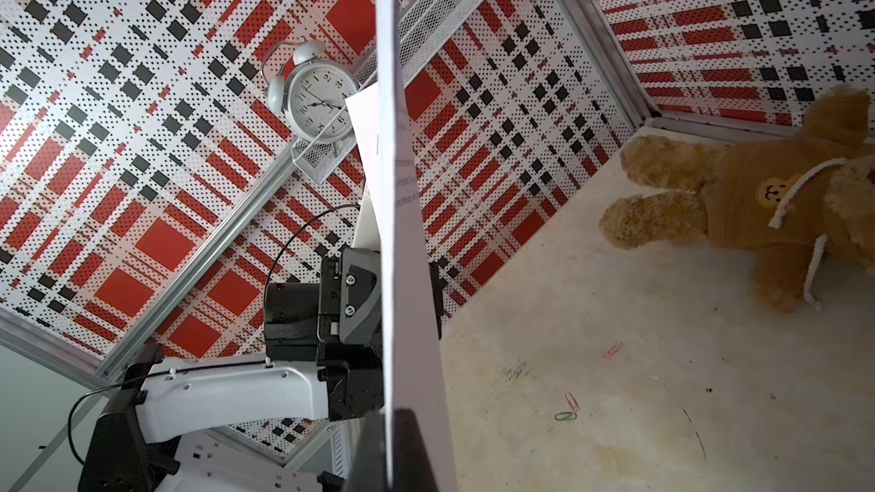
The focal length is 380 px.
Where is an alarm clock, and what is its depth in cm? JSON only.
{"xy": [308, 96], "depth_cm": 55.1}
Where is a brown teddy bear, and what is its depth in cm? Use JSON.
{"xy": [787, 199], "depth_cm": 38.3}
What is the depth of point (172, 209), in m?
0.65
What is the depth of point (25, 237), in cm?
60.9
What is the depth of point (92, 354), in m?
0.70
